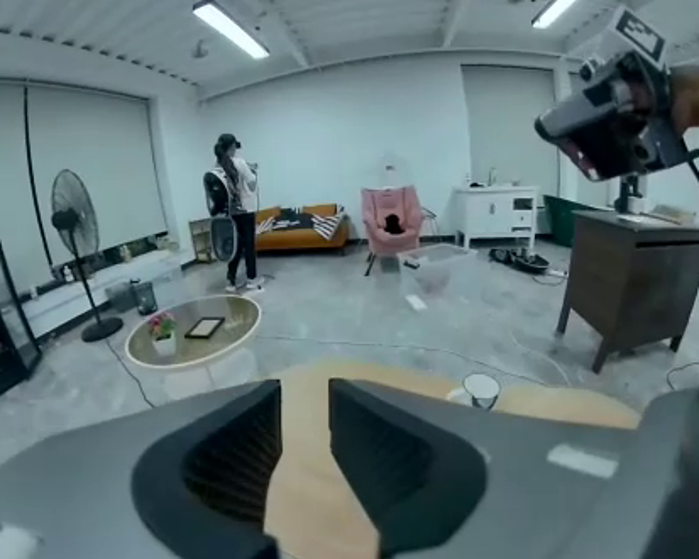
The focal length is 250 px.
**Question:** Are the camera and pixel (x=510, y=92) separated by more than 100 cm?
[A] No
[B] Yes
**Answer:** [B] Yes

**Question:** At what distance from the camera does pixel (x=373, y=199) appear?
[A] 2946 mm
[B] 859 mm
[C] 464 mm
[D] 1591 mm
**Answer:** [A] 2946 mm

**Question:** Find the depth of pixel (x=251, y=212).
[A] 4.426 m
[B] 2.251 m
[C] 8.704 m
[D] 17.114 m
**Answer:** [B] 2.251 m

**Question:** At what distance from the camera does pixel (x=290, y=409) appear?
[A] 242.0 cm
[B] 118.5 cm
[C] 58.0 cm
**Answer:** [C] 58.0 cm

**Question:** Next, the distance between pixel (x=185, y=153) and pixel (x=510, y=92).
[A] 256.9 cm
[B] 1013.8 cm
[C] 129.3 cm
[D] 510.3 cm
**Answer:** [D] 510.3 cm

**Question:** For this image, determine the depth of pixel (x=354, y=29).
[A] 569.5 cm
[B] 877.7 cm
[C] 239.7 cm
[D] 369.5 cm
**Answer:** [C] 239.7 cm

